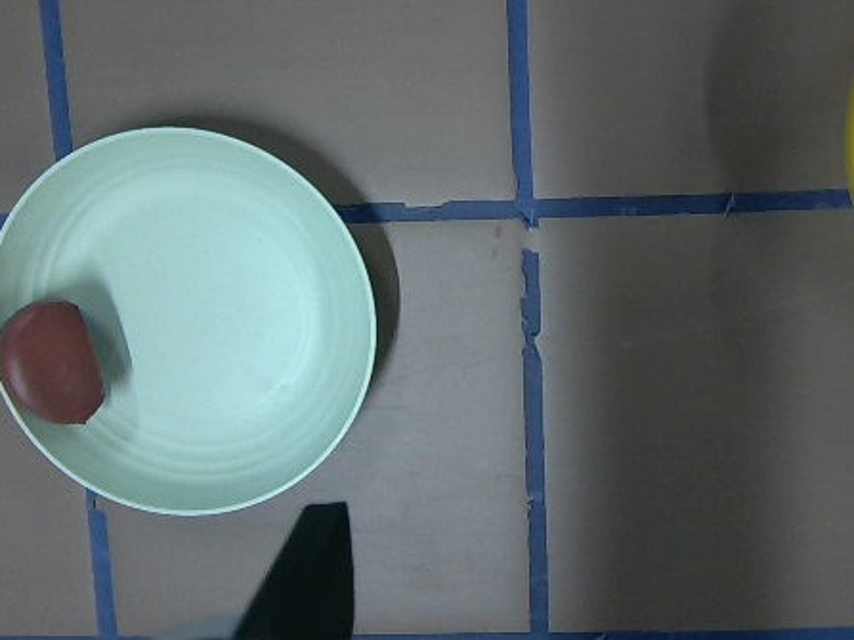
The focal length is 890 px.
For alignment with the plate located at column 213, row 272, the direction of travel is left.
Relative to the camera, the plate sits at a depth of 18.4 inches.
